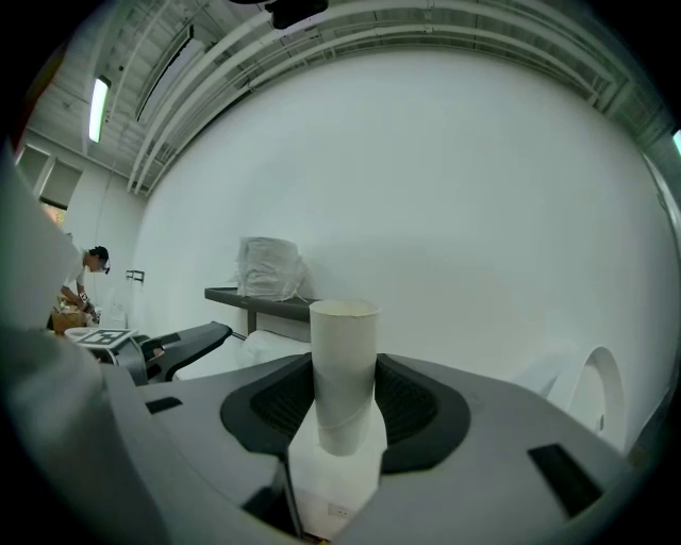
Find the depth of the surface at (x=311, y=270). Maybe 11.9 inches.
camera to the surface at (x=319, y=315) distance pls Depth: 3.6 inches.
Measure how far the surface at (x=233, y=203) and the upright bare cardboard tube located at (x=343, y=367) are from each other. My estimate is 21.3 inches.
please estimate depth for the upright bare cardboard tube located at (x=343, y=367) I'd say 3.7 inches.
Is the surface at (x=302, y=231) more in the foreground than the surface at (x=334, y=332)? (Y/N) N
